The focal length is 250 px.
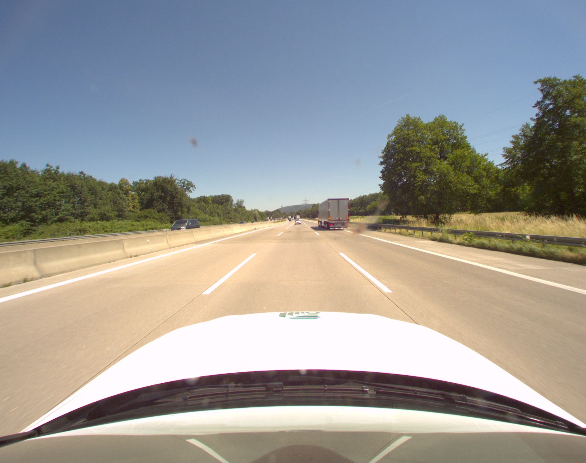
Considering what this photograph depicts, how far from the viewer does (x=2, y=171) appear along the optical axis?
45167 mm

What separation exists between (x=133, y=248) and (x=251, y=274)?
23.9 ft

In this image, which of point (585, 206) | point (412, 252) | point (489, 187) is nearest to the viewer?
point (412, 252)

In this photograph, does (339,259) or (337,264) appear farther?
(339,259)

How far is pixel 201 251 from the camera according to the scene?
12472 mm

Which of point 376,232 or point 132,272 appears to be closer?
point 132,272

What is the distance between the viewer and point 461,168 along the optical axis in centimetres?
2514

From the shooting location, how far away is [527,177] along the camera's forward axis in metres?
24.8

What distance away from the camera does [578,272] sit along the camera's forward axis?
6.54 m

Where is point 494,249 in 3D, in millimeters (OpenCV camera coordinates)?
(8892, 762, 11116)

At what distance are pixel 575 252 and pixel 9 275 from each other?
636 inches

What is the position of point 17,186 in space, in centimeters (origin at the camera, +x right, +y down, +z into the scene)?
(-5048, -830, 4681)

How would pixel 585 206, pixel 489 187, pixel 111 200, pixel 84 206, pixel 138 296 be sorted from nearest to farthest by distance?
1. pixel 138 296
2. pixel 585 206
3. pixel 489 187
4. pixel 84 206
5. pixel 111 200

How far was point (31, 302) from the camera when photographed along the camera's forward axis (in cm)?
507

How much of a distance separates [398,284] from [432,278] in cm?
122

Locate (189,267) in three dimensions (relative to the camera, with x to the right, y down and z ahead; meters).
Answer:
(-3.34, 1.14, 8.32)

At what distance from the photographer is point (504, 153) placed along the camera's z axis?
1034 inches

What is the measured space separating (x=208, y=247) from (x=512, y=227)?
17.2 metres

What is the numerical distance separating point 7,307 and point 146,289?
2139mm

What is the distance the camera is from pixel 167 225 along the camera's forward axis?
2536 inches

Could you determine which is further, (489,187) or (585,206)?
(489,187)

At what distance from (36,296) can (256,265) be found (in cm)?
510

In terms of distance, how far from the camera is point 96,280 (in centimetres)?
678
